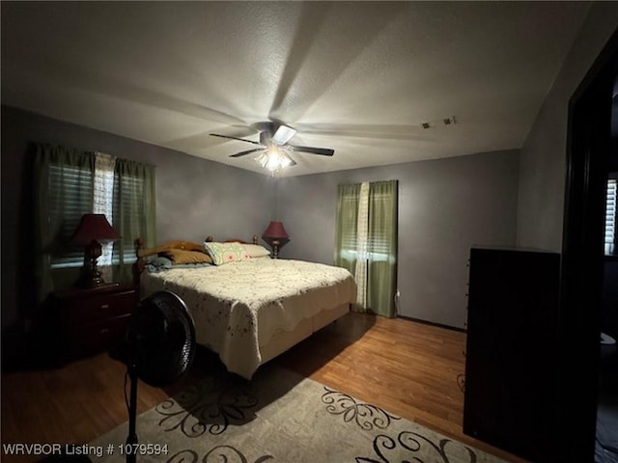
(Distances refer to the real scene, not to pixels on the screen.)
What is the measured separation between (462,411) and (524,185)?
2.25 meters

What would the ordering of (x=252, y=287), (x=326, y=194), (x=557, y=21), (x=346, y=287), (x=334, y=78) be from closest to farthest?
(x=557, y=21) < (x=334, y=78) < (x=252, y=287) < (x=346, y=287) < (x=326, y=194)

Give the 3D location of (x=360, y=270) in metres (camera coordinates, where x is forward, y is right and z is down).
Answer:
(3.90, 0.82, 0.62)

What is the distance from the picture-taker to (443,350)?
2.71 m

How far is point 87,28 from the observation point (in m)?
1.27

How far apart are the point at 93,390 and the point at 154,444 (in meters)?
0.91

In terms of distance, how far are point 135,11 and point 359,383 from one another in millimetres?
2824

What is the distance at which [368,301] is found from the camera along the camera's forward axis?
12.6 feet

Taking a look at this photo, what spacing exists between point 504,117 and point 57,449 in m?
3.94

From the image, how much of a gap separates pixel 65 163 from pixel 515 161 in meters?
4.91

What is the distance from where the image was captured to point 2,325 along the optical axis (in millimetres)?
2191

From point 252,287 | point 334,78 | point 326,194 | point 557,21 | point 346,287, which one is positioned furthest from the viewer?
point 326,194

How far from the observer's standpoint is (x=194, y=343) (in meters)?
1.05

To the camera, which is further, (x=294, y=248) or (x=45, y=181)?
(x=294, y=248)

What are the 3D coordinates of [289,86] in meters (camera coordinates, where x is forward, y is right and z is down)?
(1.73, -0.14, -1.02)

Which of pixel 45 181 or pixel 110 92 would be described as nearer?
pixel 110 92

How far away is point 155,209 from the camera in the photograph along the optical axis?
3.21 metres

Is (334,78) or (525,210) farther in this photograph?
(525,210)

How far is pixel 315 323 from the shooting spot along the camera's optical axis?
2576mm

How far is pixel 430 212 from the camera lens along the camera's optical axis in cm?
342

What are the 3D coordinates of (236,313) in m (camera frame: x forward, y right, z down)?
(1.84, -0.55, 0.62)

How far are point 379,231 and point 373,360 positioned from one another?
1.89m

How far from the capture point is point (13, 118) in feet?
7.26
